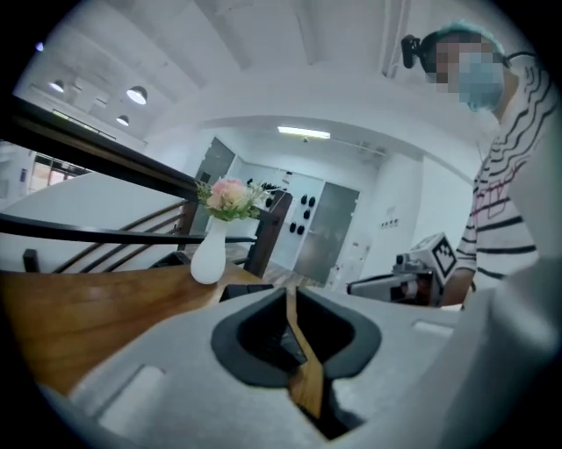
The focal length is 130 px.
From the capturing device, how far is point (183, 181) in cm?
35.5

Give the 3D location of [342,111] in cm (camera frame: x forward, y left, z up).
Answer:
(116.0, -61.9, 126.8)

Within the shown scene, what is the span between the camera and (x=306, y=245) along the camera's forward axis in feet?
10.273

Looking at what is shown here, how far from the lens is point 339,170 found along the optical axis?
315.2 centimetres

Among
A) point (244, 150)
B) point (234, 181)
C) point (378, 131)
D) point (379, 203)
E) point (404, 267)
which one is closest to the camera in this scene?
point (404, 267)

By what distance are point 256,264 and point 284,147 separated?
3602 millimetres

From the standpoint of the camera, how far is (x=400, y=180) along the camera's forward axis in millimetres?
1483

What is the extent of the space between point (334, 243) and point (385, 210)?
4.688 ft

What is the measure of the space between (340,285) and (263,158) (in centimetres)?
388.2

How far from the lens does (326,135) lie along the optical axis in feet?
7.822

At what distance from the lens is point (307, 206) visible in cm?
325.2

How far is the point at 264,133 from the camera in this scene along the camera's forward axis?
3821mm

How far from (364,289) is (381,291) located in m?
0.032

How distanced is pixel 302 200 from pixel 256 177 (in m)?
1.611

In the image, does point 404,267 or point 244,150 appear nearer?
point 404,267

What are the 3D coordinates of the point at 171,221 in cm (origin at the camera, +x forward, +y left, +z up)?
(156.6, 167.2, 3.9)

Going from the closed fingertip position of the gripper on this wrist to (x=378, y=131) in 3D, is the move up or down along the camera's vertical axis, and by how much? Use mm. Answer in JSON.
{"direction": "up", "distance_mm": 1012}

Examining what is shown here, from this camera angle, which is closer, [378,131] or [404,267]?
[404,267]

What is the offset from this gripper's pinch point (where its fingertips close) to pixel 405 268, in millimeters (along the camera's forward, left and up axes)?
(99, -233, -38)

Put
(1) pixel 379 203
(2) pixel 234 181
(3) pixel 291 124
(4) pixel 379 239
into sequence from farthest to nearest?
(1) pixel 379 203 → (4) pixel 379 239 → (3) pixel 291 124 → (2) pixel 234 181

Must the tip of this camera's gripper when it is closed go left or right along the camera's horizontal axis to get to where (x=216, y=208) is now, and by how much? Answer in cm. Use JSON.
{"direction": "left", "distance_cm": 17.7}

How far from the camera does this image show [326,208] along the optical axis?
314.8cm

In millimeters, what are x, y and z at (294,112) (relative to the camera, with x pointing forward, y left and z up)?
(1322, -92, 1353)

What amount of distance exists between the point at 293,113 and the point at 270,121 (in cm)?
37.4

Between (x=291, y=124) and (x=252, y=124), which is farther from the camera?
(x=252, y=124)

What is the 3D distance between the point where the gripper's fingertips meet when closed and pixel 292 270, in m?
3.189

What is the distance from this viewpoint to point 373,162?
2914 mm
